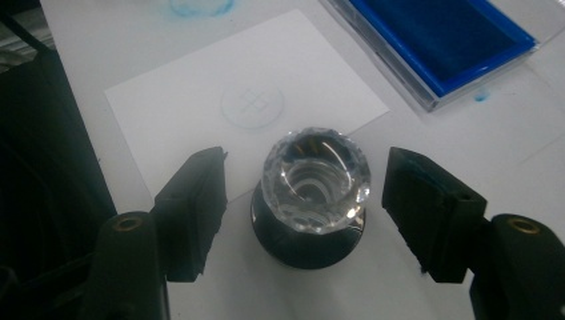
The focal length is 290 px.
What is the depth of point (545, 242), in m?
0.061
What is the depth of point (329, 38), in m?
0.205
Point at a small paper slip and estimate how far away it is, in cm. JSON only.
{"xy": [267, 83], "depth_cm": 18.8}
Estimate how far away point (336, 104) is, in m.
0.183
